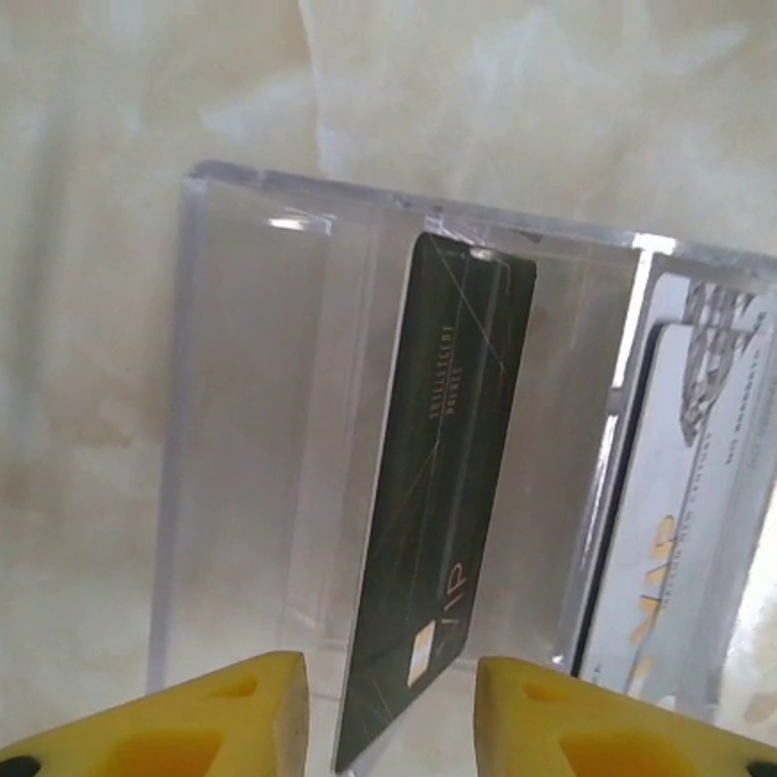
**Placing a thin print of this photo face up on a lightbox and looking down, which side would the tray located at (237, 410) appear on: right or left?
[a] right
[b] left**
b

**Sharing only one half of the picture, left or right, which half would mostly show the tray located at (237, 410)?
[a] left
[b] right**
a

